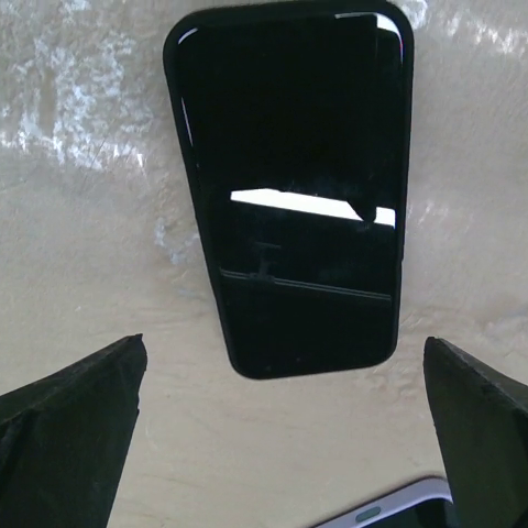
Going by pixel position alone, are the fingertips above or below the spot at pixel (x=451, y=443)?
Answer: Above.
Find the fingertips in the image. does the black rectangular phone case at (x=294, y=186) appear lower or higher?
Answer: Higher.
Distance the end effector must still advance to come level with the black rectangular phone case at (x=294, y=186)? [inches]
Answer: Approximately 2.0 inches.
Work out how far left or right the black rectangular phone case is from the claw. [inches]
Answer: 0.1 inches right.
